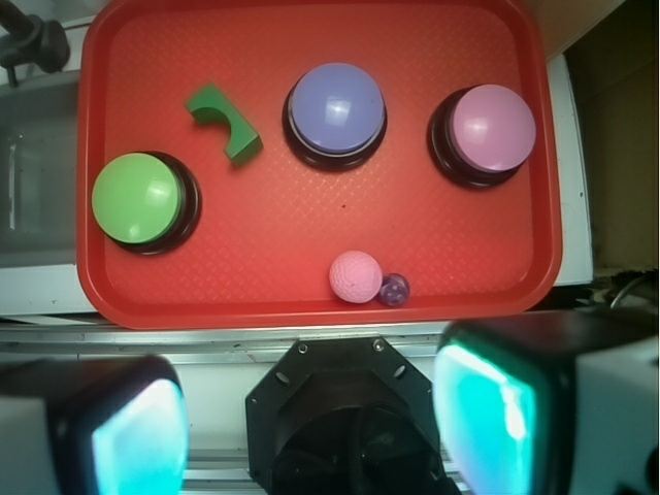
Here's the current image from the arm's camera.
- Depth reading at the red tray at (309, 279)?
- 0.289 m.
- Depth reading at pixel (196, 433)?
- 0.282 m.
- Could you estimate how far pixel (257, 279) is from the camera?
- 0.288 m.
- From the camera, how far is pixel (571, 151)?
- 0.300 m.
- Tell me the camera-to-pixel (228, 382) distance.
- 0.285 m.
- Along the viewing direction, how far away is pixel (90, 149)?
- 0.278 m.
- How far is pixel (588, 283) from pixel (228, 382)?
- 0.337 m.
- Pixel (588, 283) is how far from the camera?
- 0.297 m.
